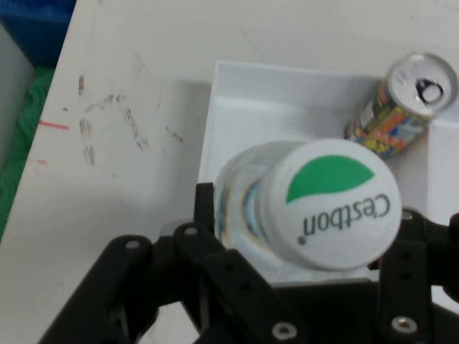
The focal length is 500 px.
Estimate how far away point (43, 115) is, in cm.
54.2
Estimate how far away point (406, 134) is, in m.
0.43
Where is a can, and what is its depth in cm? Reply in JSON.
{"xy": [405, 110], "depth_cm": 39.4}
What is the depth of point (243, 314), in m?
0.10
